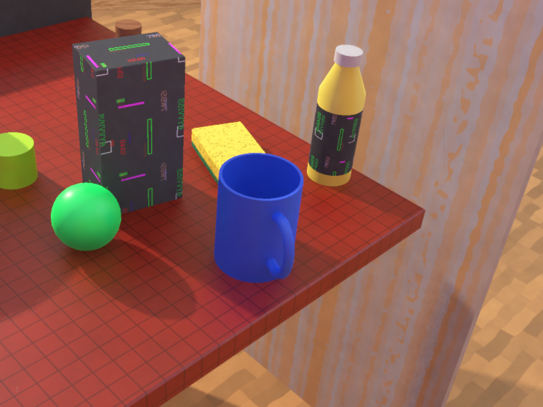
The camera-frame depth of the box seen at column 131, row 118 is 69.8cm.
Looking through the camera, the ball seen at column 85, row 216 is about 66.5cm away.
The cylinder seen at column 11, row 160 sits 75.6cm from the camera.
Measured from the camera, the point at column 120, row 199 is 74.7cm away.
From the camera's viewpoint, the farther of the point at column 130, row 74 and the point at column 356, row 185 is the point at column 356, row 185.
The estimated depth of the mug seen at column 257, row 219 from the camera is 64.6cm.
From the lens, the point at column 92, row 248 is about 68.6cm away.
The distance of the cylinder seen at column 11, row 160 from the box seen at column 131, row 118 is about 15.6cm.
